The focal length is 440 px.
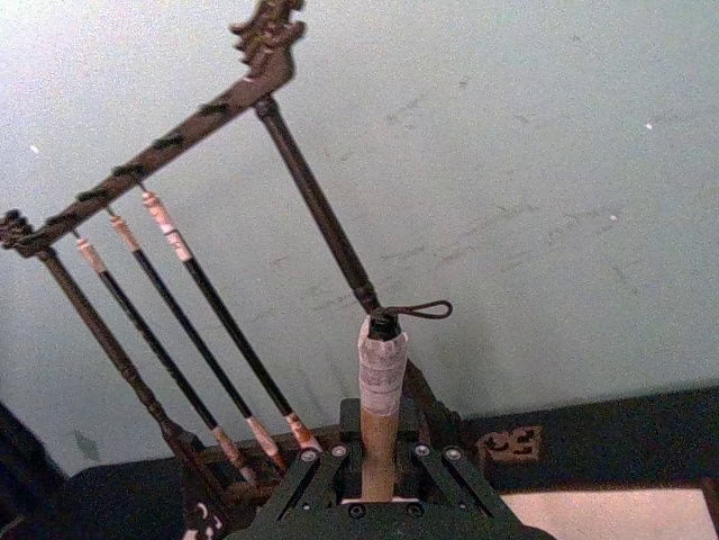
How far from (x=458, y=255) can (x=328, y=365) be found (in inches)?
7.76

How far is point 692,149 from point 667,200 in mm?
35

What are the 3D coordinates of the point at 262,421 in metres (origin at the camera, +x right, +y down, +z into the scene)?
(-0.121, 0.192, 0.563)

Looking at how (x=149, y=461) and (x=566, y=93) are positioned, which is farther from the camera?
(x=149, y=461)

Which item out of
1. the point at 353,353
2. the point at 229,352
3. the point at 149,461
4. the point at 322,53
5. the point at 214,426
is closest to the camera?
the point at 322,53

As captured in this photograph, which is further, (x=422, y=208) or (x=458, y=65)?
(x=422, y=208)

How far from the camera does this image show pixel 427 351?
1.386 feet

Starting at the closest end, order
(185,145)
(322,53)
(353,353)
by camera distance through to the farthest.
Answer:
(185,145) → (322,53) → (353,353)

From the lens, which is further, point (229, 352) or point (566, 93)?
point (229, 352)

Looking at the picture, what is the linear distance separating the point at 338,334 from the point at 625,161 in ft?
0.950

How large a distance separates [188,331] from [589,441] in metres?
0.320

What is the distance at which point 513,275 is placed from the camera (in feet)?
1.170

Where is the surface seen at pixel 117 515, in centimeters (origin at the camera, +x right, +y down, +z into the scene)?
(-33.5, 34.3, 61.3)

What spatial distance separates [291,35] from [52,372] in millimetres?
726

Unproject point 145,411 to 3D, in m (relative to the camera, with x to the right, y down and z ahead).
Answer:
(-0.318, 0.211, 0.661)

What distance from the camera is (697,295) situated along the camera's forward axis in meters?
0.315

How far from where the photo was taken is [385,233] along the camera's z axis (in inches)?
14.93

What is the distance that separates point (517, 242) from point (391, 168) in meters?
0.114

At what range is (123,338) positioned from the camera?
0.594 m

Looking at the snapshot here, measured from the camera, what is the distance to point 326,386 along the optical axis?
0.495 meters

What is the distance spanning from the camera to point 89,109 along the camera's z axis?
0.431m

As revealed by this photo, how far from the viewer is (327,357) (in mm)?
473

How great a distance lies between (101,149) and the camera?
1.474ft
